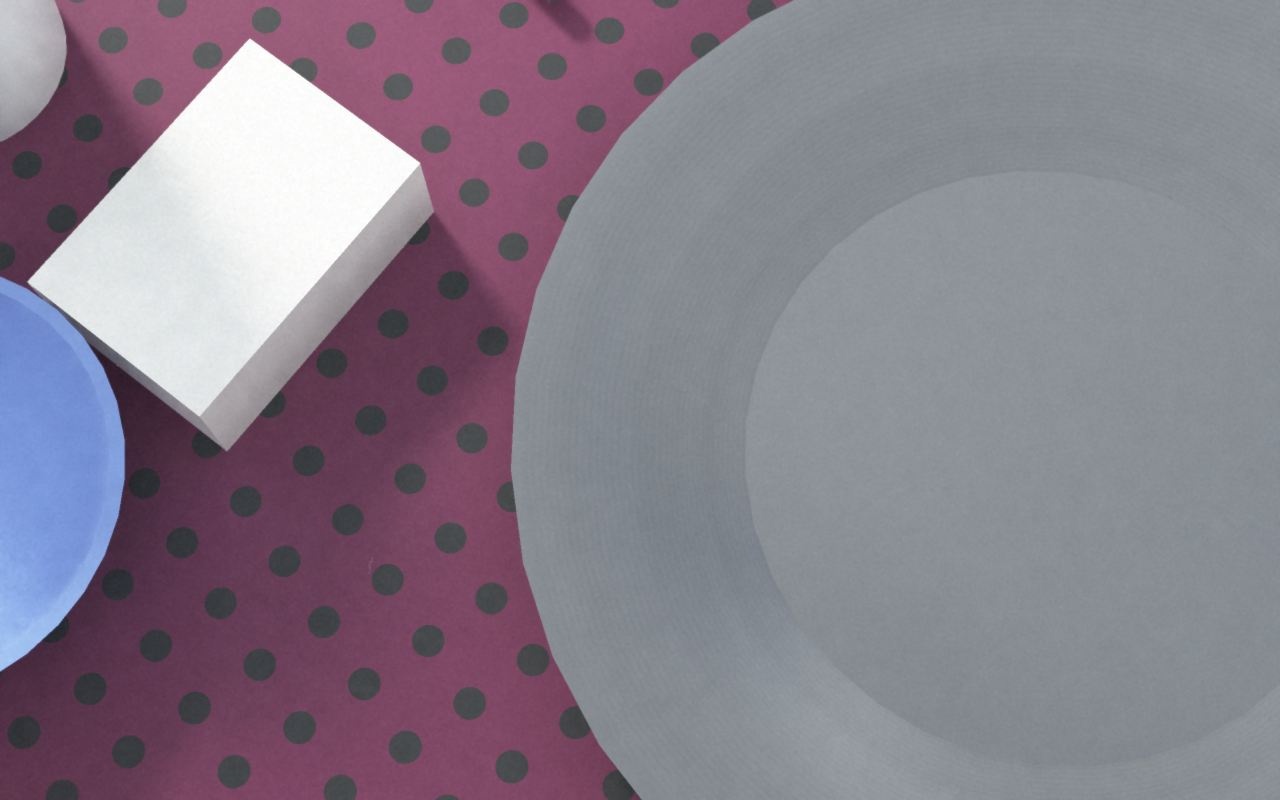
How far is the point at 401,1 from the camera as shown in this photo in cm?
44.4

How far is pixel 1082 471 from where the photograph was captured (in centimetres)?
40.7

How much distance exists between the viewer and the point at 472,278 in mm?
425

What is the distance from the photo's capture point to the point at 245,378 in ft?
1.303

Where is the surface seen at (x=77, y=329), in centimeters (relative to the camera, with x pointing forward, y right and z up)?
(41.2, -11.7, 1.5)

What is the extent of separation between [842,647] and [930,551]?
0.089 ft

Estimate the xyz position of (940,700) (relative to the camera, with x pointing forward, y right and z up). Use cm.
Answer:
(39.3, 6.0, -6.0)

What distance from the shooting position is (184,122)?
0.407m

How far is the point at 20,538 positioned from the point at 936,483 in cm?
18.8

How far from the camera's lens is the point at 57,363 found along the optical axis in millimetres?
404

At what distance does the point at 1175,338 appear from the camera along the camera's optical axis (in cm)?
41.5

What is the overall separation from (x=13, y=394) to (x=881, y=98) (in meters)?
0.194

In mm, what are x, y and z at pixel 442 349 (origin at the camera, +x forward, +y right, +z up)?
(420, -42, 11)

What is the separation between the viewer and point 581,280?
40.7cm

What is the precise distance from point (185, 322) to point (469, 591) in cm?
7.9

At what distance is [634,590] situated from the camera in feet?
1.284

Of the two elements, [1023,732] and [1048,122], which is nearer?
[1023,732]

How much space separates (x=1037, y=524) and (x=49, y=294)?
0.674 feet

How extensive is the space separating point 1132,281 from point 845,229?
0.202ft

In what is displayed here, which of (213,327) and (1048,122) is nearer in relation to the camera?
(213,327)
